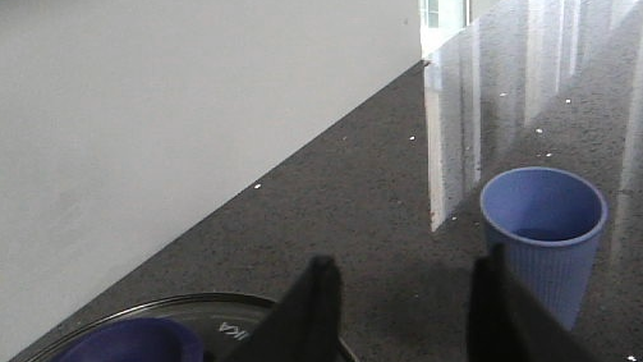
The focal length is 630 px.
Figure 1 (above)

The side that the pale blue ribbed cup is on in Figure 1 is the right.
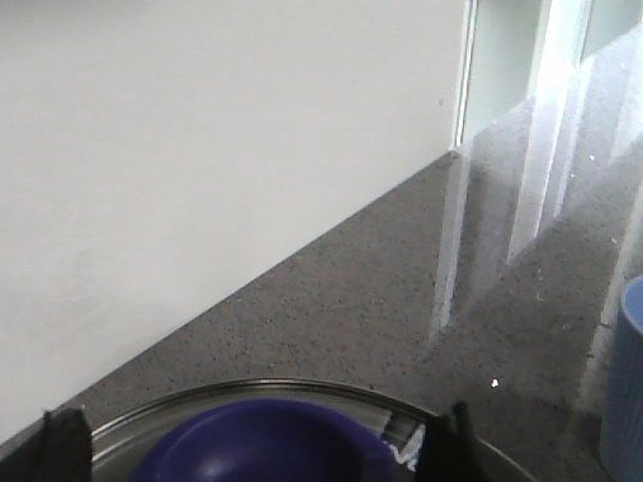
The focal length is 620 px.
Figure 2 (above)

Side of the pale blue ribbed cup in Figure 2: right.
